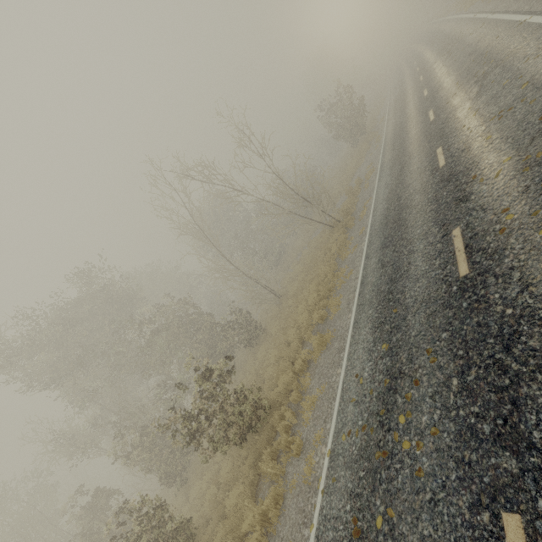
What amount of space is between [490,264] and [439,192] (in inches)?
148

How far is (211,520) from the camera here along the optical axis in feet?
33.1

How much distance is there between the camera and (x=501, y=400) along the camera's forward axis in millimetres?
3297

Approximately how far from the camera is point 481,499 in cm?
294

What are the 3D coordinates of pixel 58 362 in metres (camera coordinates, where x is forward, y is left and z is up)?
(15.20, 11.90, -5.10)

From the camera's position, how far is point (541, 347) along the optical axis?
324cm

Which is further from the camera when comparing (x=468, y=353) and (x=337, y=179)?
(x=337, y=179)

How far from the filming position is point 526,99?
21.1 ft

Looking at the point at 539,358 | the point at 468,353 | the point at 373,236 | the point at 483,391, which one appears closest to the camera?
the point at 539,358

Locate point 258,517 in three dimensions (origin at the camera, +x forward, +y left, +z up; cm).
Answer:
(652, 30, -594)

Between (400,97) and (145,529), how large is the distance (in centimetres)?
3017

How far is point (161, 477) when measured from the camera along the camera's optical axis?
45.1ft

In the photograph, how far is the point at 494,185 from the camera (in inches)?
222

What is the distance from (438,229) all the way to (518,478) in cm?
520

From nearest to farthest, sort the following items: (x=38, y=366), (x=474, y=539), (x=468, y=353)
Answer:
1. (x=474, y=539)
2. (x=468, y=353)
3. (x=38, y=366)

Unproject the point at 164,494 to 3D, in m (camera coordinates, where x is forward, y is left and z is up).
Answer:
(17.70, 6.94, -14.63)

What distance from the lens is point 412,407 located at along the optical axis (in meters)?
4.39

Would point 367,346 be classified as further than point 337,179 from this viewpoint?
No

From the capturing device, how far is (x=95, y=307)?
1766cm

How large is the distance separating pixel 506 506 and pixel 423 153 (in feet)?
35.4

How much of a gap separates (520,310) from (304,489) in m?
5.66

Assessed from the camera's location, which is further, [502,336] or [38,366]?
[38,366]
